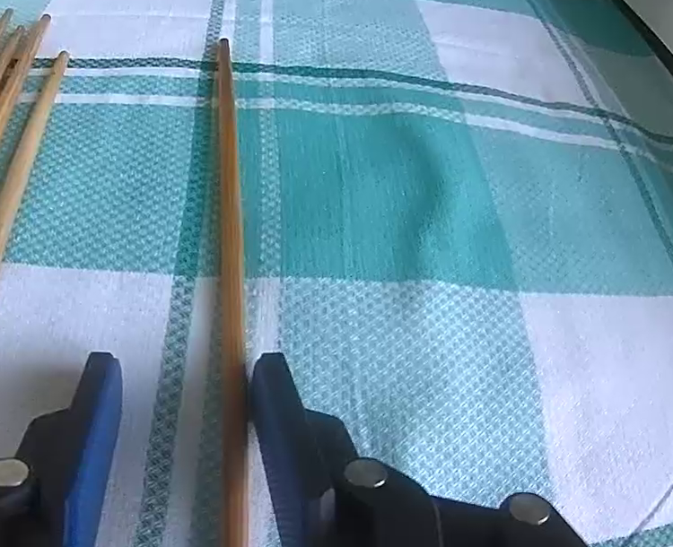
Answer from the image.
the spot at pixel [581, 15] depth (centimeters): 29.8
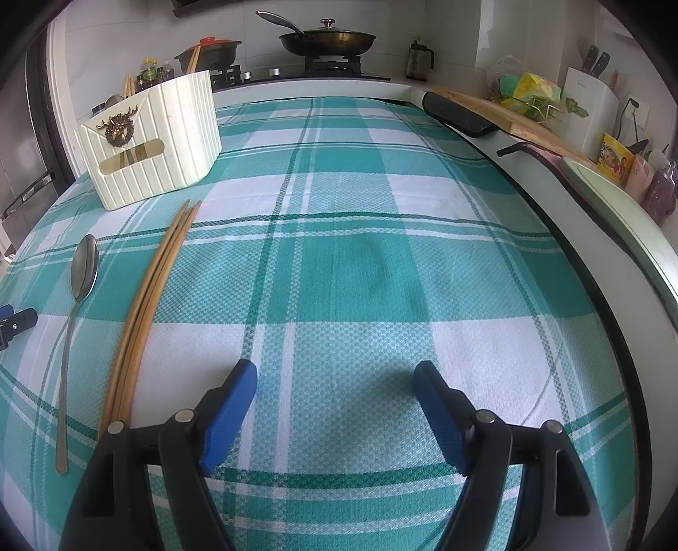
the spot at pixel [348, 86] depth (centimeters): 48.8
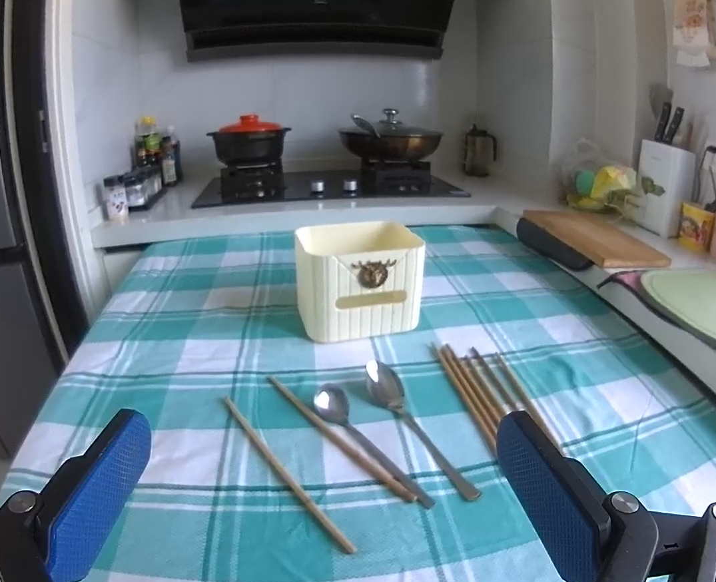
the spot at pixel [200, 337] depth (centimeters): 53.8
